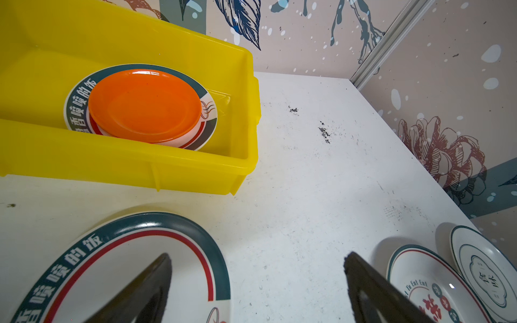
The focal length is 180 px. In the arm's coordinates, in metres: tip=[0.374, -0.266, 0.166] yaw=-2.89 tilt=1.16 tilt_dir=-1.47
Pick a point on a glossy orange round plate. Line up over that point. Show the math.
Glossy orange round plate: pixel (144, 105)
Where the gripper would land: (214, 288)
Offset right in the image ≈ -0.139 m
Offset up in the image ≈ 0.217 m
Image right, in the arm's axes = (cos(yaw), sin(yaw)) = (cos(-2.89), sin(-2.89)) = (-0.969, -0.249)
Image up, in the arm's axes = (-sin(yaw), cos(yaw)) = (0.249, -0.969)
Move = offset right × image right + offset up × image up = -0.139 × (-0.969, -0.249) + 0.217 × (0.249, -0.969) = (0.189, -0.176) m
New position = tip + move = (0.374, -0.266) + (0.189, -0.176) = (0.563, -0.442) m
Distance to move = √(0.189² + (-0.176)²) = 0.258 m
Lined up before the move (within 0.02 m)? 0.258 ≥ 0.02, so no
